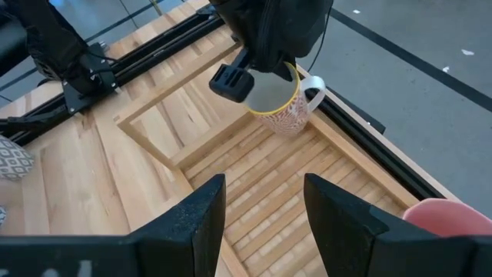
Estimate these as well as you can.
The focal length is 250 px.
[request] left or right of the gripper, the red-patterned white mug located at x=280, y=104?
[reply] Right
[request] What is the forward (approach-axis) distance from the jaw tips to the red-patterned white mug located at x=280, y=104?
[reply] 0.233 m
